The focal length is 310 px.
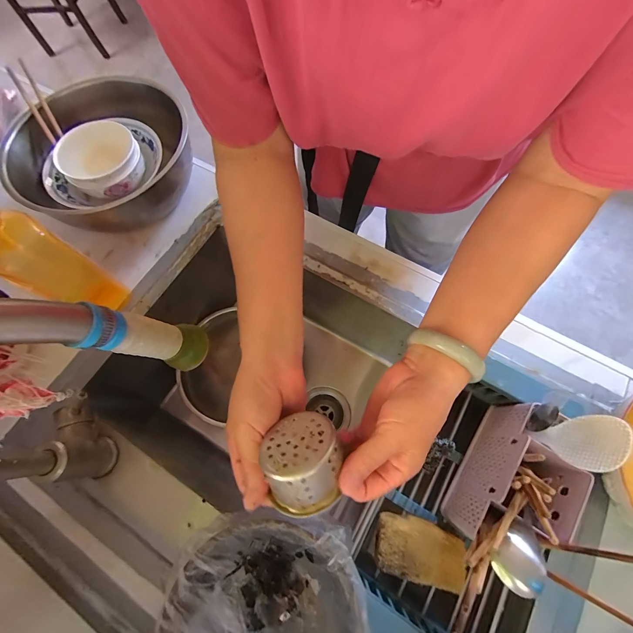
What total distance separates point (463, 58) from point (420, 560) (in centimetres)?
51.3

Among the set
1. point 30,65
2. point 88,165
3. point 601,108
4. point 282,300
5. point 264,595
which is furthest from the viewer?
point 30,65

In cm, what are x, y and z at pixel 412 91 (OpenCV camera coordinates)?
(7.2, -16.7, 22.8)

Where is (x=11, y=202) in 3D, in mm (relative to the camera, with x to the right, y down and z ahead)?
(-586, -219, 590)

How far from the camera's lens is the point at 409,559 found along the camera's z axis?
1.274 ft

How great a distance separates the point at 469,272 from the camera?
29.0 centimetres

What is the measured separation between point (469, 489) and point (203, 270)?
52.7cm

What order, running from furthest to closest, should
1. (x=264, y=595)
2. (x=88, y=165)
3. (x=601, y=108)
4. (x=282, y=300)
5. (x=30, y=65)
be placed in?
(x=30, y=65) → (x=88, y=165) → (x=264, y=595) → (x=282, y=300) → (x=601, y=108)

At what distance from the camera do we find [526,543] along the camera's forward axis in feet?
1.005

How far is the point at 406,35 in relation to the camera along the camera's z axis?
194 mm

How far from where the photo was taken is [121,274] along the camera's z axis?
1.659 ft

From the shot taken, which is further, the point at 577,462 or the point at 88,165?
the point at 88,165

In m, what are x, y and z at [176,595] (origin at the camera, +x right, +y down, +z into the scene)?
(-0.143, 0.286, 0.314)

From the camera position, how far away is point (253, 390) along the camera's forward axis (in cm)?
26.7

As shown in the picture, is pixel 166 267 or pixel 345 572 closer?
pixel 345 572

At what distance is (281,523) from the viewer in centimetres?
33.7

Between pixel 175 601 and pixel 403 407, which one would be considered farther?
pixel 175 601

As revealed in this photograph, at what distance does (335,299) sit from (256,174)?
34.8 centimetres

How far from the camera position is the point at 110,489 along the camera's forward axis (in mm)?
398

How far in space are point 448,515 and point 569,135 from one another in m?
0.444

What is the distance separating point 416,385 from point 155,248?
48.3 cm

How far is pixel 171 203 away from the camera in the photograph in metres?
0.515

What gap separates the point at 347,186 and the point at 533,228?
9.61 inches
